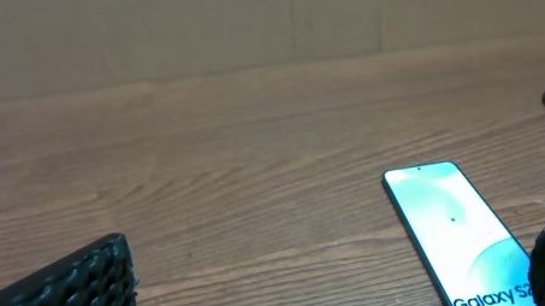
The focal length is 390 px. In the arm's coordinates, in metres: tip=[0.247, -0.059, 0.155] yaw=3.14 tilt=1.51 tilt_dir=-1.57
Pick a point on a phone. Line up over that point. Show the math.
Phone: at (474, 258)
Going straight down, the gripper lands: below the image
Error right in the image ≈ 0.113 m
Error up in the image ≈ 0.132 m
Image right, in the arm's axes = (cos(yaw), sin(yaw)) = (cos(3.14), sin(3.14)) = (-1.000, 0.002)
Image up, in the arm's axes = (-sin(yaw), cos(yaw)) = (-0.002, -1.000)
Move = error right · image right + error up · image up = 0.113 · (-1.000, 0.002) + 0.132 · (-0.002, -1.000) = (-0.113, -0.132) m
Goal = tip + move = (0.247, -0.059) + (-0.113, -0.132) = (0.134, -0.191) m
Distance to move = √((-0.113)² + (-0.132)²) = 0.174 m
Lined up already (within 0.02 m)? 0.174 ≥ 0.02, so no
